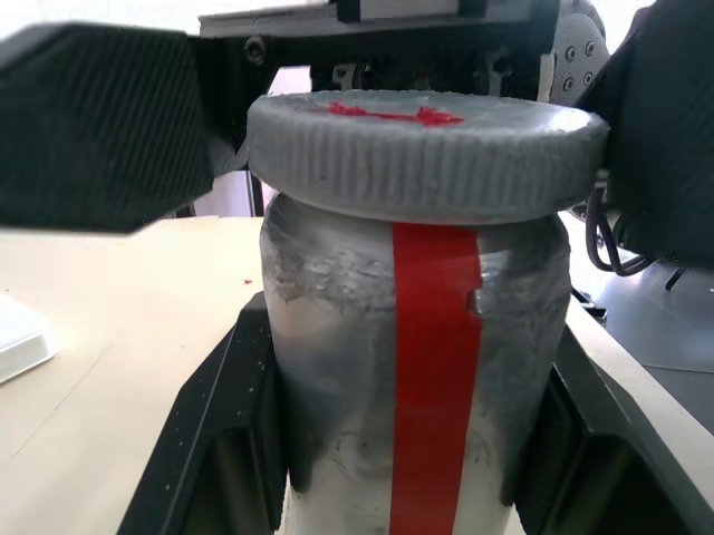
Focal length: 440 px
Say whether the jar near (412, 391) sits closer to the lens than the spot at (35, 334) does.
Yes

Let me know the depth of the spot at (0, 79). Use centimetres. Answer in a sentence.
It's 4.5 centimeters away.

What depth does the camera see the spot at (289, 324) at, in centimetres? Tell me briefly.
Roughly 6.0 centimeters from the viewpoint.

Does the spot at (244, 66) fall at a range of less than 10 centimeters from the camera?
Yes

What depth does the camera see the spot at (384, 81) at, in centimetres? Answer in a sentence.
The depth is 9.2 centimeters.

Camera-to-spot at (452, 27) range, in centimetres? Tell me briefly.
Looks like 7.7 centimeters.

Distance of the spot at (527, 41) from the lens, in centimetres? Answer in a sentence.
Its depth is about 7.7 centimeters.

